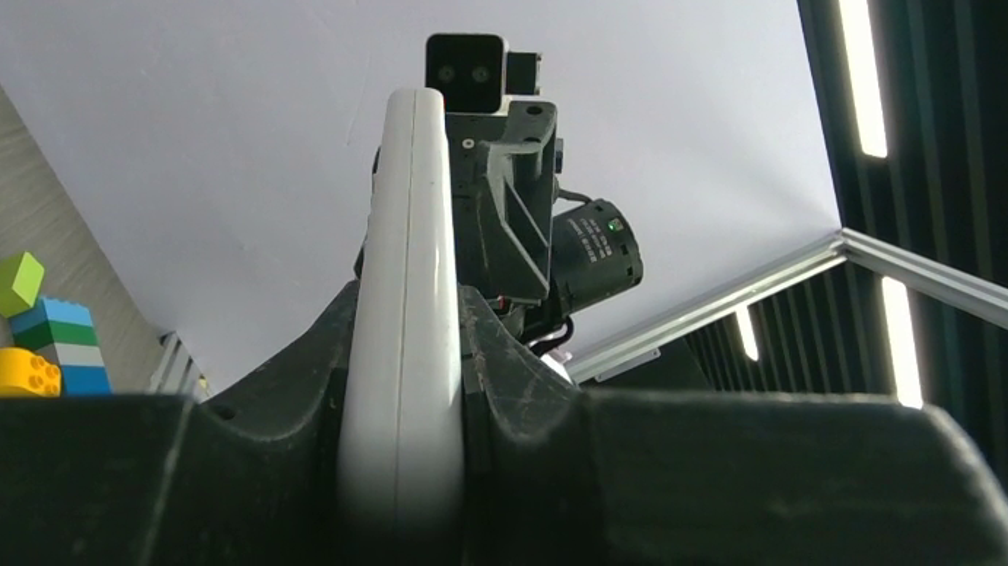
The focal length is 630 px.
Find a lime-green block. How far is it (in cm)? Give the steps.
Location: (15, 282)
Endpoints: (0, 315), (31, 254)
Size in pixels = √((31 − 0)² + (315 − 254)²) = 68 px
Actual size ≈ 5.5 cm
Depth = focal length × actual size ÷ size in pixels = 630 × 5.5 ÷ 68 = 51.0 cm
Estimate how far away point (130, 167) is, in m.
0.735
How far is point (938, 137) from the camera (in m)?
2.115
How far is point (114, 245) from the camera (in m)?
0.756
